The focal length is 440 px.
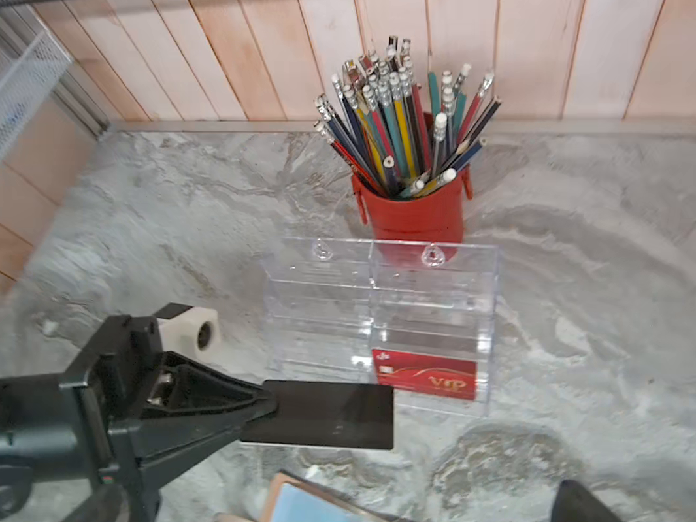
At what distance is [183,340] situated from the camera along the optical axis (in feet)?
1.05

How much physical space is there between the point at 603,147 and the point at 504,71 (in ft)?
0.43

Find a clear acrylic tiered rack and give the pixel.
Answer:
[378, 293]

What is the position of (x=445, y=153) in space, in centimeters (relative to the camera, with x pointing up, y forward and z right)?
(7.7, 33.8, 7.4)

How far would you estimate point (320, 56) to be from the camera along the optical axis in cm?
53.5

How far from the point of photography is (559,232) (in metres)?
0.44

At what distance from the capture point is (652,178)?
0.44 meters

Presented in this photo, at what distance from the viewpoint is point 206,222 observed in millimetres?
554

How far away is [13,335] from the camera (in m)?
0.55

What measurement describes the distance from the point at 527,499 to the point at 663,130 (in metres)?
0.38

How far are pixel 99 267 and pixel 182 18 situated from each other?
31.4 cm

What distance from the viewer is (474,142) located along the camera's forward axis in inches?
13.16

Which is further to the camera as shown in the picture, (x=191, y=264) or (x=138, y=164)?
(x=138, y=164)

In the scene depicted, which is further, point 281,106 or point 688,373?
point 281,106

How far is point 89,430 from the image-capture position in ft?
0.73

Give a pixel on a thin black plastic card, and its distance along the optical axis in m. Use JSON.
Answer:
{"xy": [323, 416], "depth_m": 0.257}

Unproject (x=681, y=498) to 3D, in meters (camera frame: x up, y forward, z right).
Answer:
(-0.160, 0.322, 0.239)

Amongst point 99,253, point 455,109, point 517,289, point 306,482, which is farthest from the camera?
point 99,253

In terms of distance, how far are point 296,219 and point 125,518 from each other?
0.45 meters
